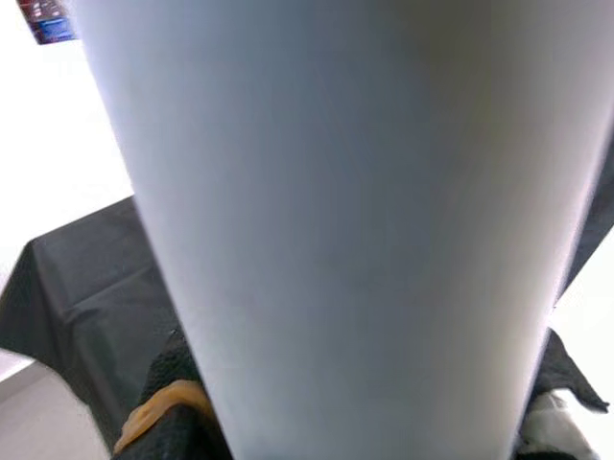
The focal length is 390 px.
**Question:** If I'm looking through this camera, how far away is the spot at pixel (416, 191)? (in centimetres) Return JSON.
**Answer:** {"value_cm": 4.2}

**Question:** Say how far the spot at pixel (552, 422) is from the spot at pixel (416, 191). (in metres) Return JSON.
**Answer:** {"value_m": 0.049}

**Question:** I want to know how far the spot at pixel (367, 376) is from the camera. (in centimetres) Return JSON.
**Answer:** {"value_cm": 5.5}

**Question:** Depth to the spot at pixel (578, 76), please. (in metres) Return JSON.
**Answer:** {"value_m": 0.039}

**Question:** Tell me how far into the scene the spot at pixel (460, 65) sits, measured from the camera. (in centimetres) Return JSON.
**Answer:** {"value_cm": 3.7}

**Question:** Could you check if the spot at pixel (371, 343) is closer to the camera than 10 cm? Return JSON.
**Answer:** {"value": true}

